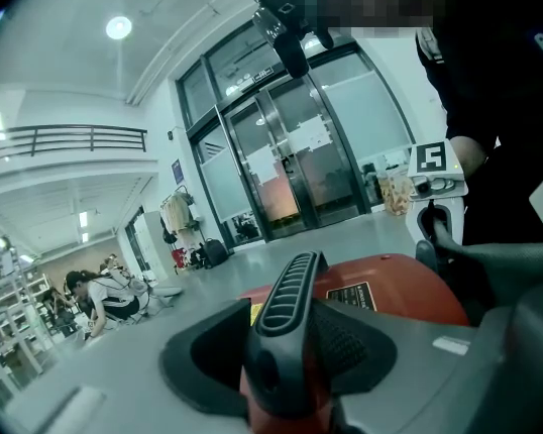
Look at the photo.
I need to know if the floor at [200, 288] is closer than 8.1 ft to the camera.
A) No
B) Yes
B) Yes
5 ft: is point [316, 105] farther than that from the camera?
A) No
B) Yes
B) Yes
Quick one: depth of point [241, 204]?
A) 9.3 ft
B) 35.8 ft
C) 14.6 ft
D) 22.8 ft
A) 9.3 ft
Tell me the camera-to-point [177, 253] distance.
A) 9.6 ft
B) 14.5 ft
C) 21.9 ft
A) 9.6 ft
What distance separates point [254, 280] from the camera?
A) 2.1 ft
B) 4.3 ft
B) 4.3 ft
